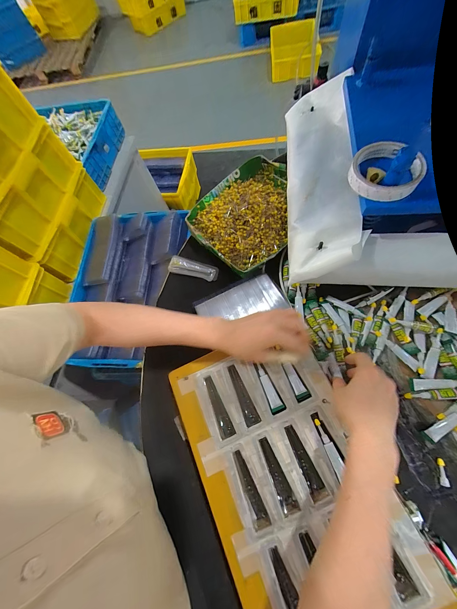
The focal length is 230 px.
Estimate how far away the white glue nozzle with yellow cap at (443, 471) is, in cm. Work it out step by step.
Edges: (439, 457), (446, 488)
True size ≈ 4.4 cm
Size in pixels = √((446 - 439)² + (488 - 457)²) = 32 px
Depth = focal length · true size / size in pixels = 230 · 4.4 / 32 = 31.6 cm
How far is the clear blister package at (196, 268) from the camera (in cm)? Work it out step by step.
Edges: (169, 263), (218, 274)
True size ≈ 10.7 cm
Size in pixels = √((218 - 169)² + (274 - 263)²) = 50 px
Depth = focal length · true size / size in pixels = 230 · 10.7 / 50 = 49.2 cm
